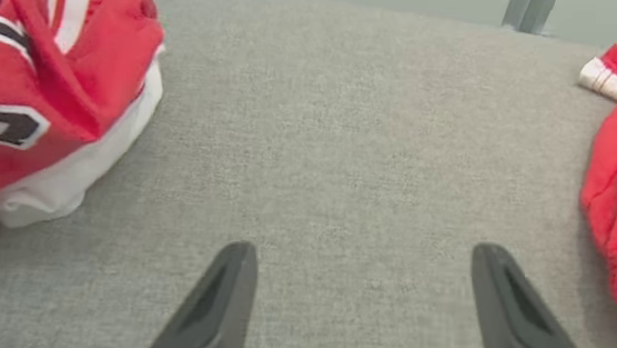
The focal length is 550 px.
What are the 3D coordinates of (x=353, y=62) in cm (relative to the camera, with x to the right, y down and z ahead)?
(2.9, -6.9, 34.8)

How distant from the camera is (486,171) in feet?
0.911

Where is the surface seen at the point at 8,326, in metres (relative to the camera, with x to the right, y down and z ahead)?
(-0.102, 0.052, 0.185)

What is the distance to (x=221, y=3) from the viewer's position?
396 millimetres

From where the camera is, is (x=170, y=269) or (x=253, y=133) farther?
(x=253, y=133)

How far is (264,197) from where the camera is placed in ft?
0.799

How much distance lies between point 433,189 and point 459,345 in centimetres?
8.5

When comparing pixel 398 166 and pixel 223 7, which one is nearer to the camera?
pixel 398 166

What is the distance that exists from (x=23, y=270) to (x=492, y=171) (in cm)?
21.8

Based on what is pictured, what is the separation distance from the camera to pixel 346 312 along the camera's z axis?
20.4 cm

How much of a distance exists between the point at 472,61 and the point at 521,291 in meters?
0.314

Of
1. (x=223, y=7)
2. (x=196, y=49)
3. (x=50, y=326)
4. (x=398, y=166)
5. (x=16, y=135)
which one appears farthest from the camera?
(x=223, y=7)

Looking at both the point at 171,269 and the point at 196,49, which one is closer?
the point at 171,269

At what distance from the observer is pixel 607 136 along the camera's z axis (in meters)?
0.297

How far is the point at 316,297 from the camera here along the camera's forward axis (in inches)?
8.19

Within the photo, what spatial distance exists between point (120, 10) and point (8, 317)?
132 millimetres

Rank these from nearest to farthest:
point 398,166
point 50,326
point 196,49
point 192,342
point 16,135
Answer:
point 192,342 → point 16,135 → point 50,326 → point 398,166 → point 196,49

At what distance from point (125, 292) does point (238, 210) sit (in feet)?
0.191

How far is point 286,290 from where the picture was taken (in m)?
0.209

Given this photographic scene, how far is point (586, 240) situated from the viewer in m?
0.249

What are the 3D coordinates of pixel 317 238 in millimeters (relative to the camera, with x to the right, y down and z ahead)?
(4, 27, 229)

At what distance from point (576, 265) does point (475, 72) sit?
0.167m

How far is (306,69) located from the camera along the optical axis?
334 millimetres
